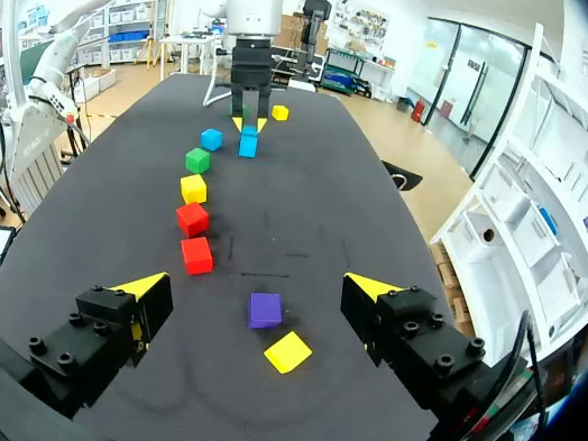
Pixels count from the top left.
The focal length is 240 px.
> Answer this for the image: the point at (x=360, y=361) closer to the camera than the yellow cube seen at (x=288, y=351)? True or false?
False
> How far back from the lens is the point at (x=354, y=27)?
Approximately 338.5 centimeters.
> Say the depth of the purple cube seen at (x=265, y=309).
Maybe 22.2 centimeters.
